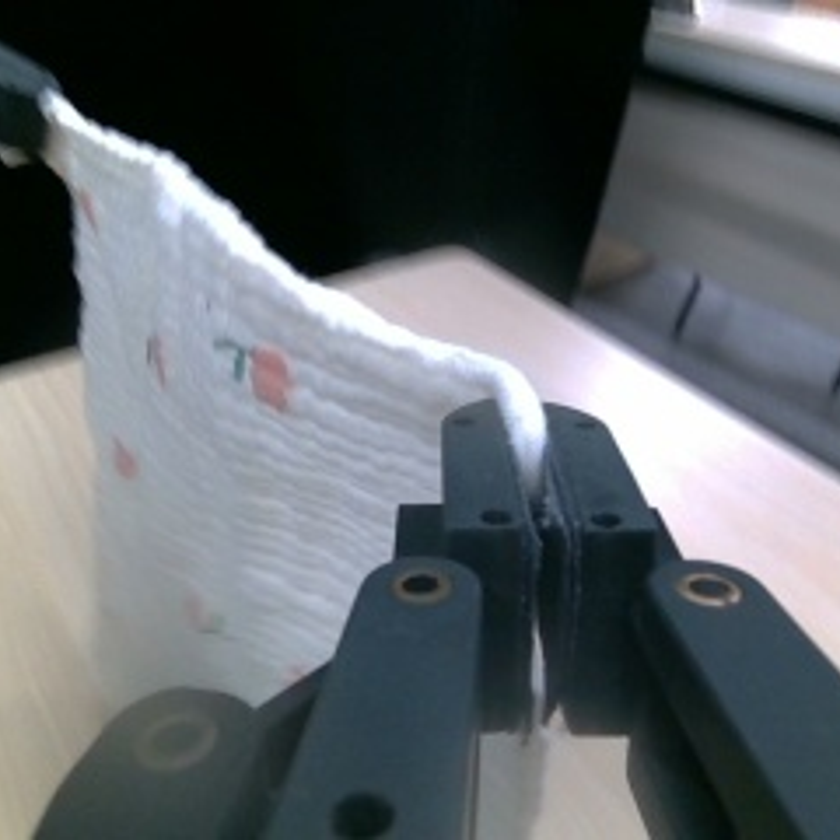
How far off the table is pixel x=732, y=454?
0.00 meters.

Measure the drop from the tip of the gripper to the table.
0.28 meters.

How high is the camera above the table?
0.35 meters.

